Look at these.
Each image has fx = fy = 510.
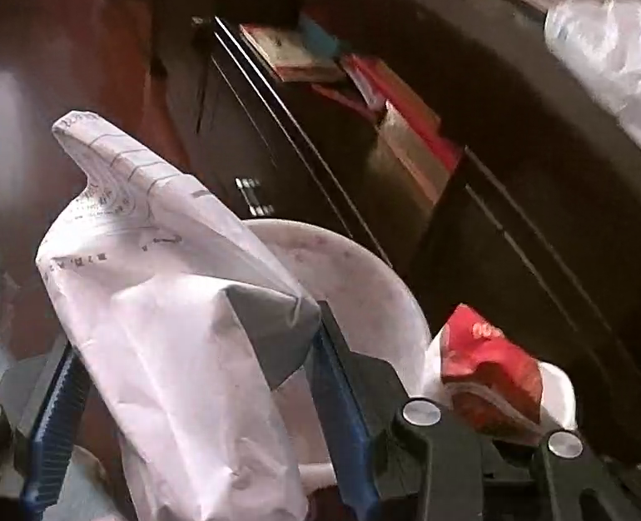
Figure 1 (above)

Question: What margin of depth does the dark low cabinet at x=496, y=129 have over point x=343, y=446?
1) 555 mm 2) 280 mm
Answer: 2) 280 mm

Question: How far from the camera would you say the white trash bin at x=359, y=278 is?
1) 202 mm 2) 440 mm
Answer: 2) 440 mm

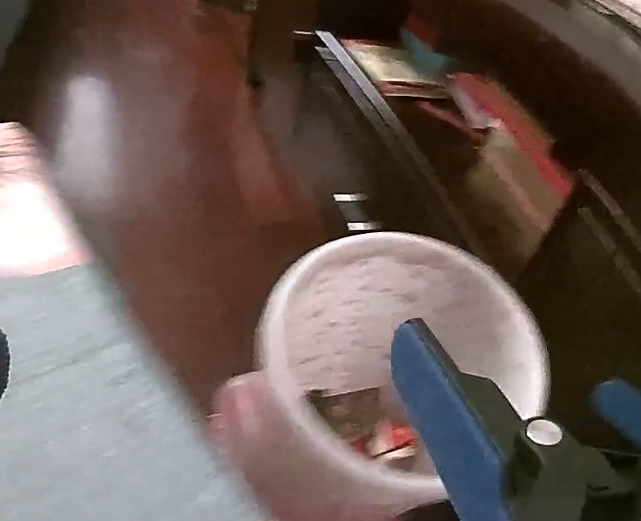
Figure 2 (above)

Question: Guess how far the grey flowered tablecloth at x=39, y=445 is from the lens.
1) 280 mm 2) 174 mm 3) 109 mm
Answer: 2) 174 mm

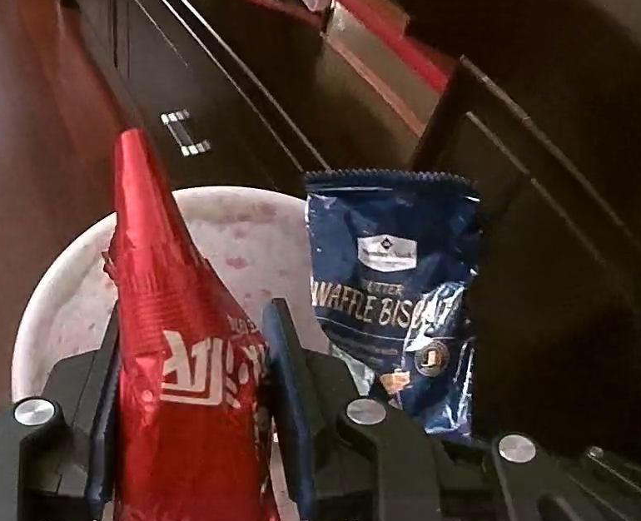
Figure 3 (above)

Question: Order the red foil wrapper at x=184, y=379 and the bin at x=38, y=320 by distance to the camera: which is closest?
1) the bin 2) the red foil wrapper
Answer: 2) the red foil wrapper

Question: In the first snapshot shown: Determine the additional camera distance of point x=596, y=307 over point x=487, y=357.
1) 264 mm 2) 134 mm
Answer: 2) 134 mm

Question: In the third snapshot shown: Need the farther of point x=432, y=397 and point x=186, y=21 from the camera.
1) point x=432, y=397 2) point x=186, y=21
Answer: 2) point x=186, y=21

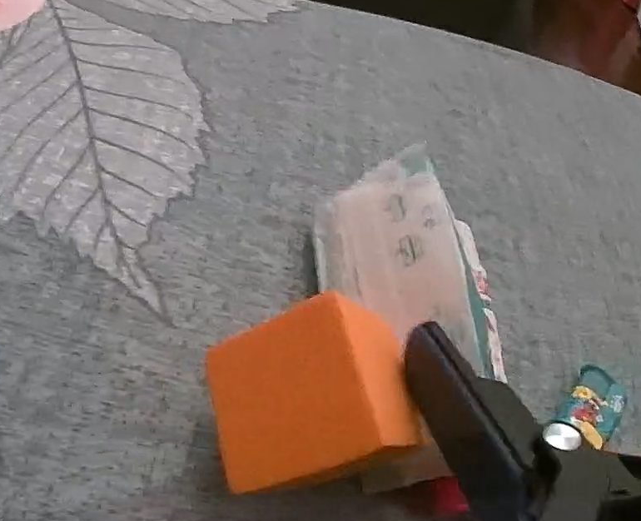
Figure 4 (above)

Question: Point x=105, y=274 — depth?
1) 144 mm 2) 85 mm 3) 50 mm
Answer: 1) 144 mm

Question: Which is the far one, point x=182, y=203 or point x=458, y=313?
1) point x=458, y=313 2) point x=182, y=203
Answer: 2) point x=182, y=203

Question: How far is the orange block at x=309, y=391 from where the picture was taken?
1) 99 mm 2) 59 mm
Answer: 1) 99 mm

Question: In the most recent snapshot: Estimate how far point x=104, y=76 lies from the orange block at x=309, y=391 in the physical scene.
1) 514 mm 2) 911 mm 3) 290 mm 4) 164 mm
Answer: 4) 164 mm

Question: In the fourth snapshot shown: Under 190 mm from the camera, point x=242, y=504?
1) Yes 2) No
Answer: 1) Yes

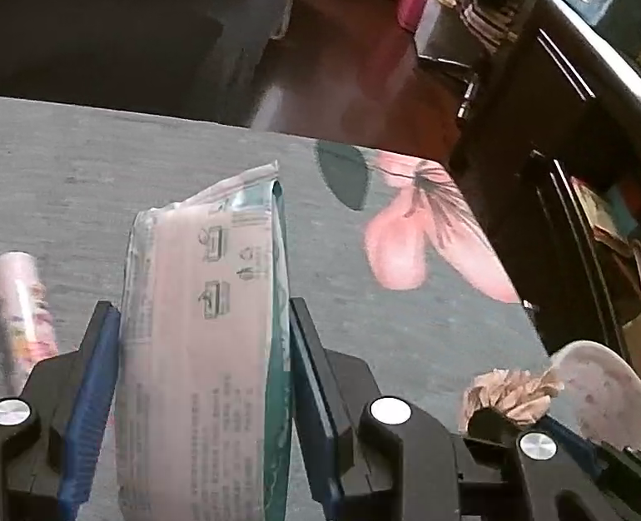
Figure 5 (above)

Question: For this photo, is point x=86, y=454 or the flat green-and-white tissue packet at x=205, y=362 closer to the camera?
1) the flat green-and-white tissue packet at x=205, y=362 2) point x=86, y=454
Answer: 2) point x=86, y=454

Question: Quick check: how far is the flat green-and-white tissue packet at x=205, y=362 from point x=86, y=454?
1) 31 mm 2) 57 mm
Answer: 1) 31 mm

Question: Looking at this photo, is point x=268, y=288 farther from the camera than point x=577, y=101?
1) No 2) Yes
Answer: 1) No

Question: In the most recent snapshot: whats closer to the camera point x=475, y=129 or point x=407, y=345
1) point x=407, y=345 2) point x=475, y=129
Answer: 1) point x=407, y=345

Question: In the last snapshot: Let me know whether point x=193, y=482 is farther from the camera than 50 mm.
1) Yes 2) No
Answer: 1) Yes

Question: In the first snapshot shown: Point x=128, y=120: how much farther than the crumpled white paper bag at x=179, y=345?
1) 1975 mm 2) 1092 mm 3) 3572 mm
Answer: 2) 1092 mm

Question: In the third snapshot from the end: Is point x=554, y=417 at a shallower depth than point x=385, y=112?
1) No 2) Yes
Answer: 2) Yes

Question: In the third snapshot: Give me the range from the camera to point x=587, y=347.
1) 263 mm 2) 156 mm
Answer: 1) 263 mm

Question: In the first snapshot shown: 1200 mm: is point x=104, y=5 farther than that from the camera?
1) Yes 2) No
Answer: 1) Yes

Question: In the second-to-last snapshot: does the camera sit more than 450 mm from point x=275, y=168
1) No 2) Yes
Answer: 1) No

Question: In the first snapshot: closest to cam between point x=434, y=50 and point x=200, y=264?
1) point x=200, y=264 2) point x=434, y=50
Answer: 1) point x=200, y=264

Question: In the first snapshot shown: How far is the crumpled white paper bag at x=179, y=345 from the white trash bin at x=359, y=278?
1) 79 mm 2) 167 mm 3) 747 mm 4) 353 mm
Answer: 4) 353 mm

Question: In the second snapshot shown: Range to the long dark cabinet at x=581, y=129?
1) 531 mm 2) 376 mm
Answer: 2) 376 mm

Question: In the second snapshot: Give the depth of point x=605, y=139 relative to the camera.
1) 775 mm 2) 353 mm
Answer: 2) 353 mm

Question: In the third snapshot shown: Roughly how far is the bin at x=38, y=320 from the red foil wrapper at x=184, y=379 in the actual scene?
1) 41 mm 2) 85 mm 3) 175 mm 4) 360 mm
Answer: 3) 175 mm

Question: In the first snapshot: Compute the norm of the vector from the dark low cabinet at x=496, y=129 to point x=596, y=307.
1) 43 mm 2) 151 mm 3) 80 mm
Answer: 2) 151 mm

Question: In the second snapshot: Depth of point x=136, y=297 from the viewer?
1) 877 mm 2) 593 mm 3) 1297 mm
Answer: 1) 877 mm

